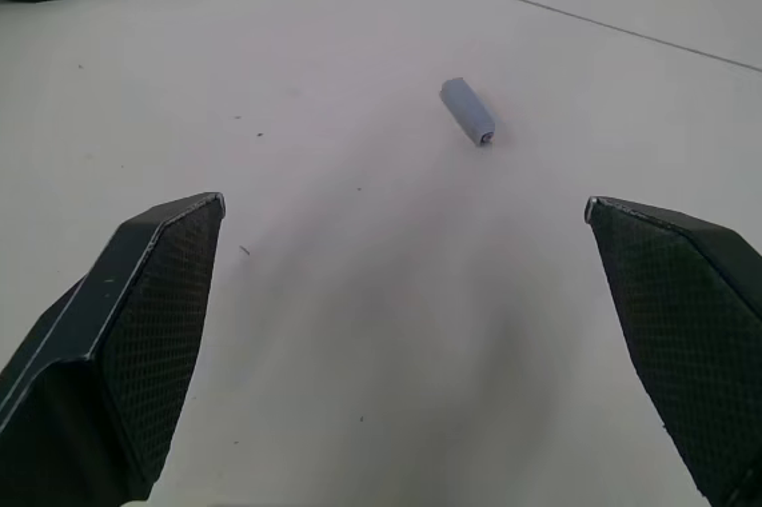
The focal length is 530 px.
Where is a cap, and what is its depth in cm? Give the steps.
Location: (467, 110)
Edge pixels: (457, 121), (482, 102)
Size in pixels = √((482 - 457)² + (121 - 102)²) = 31 px
Actual size ≈ 1.3 cm
Depth = focal length × actual size / size in pixels = 530 × 1.3 / 31 = 22.2 cm
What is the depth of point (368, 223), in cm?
18.8
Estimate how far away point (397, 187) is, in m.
0.197
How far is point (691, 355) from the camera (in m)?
0.072
